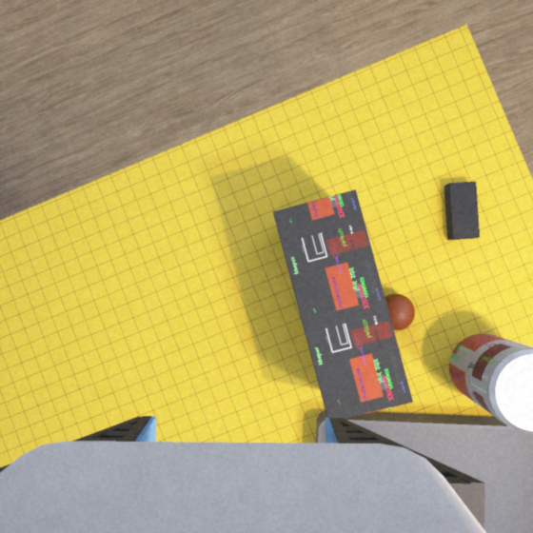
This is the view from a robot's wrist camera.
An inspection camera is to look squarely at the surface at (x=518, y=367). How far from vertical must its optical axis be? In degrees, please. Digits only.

0

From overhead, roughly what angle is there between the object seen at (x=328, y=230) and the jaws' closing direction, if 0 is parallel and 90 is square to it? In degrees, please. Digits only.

75

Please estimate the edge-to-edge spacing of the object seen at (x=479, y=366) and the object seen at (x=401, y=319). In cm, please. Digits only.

5.9

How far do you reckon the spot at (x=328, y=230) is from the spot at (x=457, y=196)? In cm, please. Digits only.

18.0

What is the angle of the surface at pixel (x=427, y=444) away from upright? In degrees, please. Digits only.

90

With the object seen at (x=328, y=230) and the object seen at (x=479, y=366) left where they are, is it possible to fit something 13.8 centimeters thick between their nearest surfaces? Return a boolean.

false

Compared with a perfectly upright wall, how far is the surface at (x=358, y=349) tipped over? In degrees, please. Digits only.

90

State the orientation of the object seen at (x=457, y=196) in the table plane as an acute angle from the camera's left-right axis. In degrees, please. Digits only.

87

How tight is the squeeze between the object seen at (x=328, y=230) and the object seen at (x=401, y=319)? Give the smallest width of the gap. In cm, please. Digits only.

0.4

